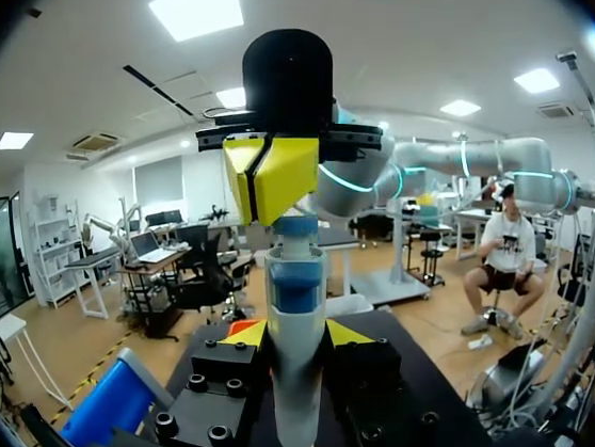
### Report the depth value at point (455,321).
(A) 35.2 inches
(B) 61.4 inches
B

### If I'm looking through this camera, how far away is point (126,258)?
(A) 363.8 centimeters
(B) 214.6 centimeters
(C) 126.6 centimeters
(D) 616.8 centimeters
B

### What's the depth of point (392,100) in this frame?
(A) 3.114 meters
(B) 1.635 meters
A

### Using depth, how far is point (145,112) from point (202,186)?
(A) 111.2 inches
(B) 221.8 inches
A

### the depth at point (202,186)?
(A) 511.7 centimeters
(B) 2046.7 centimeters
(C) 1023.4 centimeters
A

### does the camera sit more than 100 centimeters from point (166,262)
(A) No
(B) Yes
B

